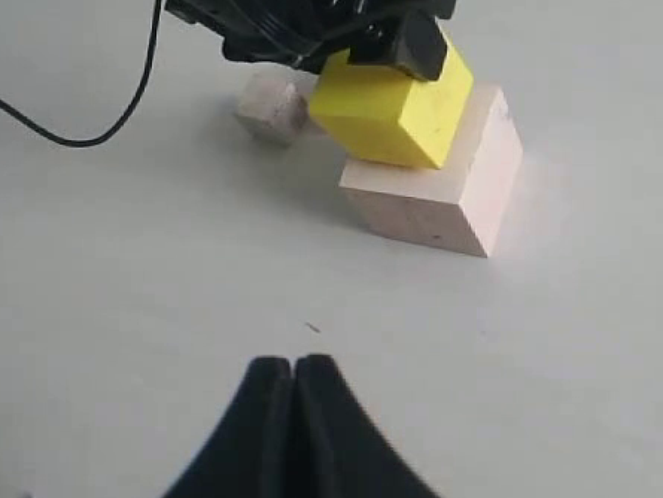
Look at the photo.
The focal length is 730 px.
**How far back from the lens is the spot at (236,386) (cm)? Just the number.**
52

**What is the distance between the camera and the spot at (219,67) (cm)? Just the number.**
66

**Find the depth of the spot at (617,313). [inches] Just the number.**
17

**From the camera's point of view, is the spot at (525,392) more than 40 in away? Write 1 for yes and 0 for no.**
0

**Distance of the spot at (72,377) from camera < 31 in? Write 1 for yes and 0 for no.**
1

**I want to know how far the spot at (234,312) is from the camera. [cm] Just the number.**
54

